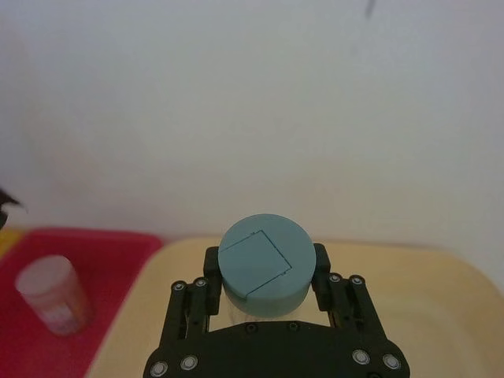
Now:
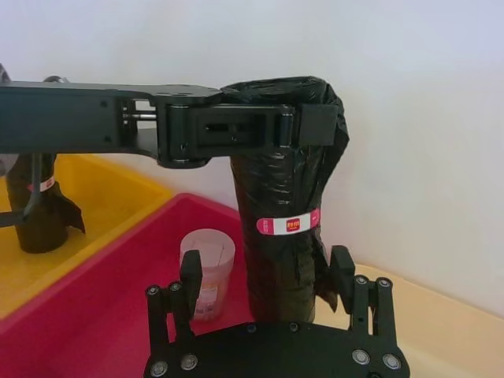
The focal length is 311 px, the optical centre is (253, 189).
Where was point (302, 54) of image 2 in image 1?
[58, 87]
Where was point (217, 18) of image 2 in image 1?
out of view
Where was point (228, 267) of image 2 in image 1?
[66, 284]
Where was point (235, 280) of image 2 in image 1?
[102, 289]
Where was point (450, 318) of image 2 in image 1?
hidden
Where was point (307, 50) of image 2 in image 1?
[60, 83]
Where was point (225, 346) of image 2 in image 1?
on the gripper
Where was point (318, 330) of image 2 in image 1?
on the gripper
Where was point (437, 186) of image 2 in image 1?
[210, 161]
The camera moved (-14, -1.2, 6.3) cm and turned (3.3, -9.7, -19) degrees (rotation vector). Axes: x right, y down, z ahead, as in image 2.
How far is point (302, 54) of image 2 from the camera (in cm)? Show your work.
Match in image 1: (58, 87)
Lens distortion: small
Corrected for the turn = (58, 87) rotated by (-3.3, 9.7, 19) degrees = (163, 69)
Shift in x = 163 - 302 = -139 px
Pixels from centre = 163 - 253 = -90 px
Depth = (focal length * move right - pixels from centre * move ahead) / shift = (311 * (-14) - (-90) * 6.3) / (-139) = (-4354 - (-567)) / (-139) = -3787 / (-139) = 27.2 cm
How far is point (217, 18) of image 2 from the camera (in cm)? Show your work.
Match in image 1: out of view, so can't triangulate
Estimated depth ≈ 28.5 cm
